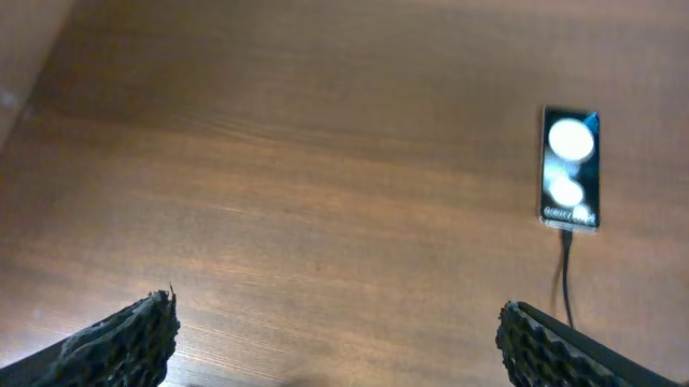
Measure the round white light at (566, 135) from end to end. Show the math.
Actual size ≈ 5.9 cm
Edge pixels: (555, 123), (587, 156)
Size in pixels = √((587 - 555)² + (156 - 123)²) = 46 px
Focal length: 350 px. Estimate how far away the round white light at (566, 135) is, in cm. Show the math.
Depth = focal length · actual size / size in pixels = 350 · 5.9 / 46 = 44.9 cm
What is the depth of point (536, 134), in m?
0.469
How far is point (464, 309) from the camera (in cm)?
40.9
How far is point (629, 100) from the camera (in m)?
0.477
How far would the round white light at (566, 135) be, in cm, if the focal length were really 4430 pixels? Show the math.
Depth = focal length · actual size / size in pixels = 4430 · 5.9 / 46 = 568.2 cm
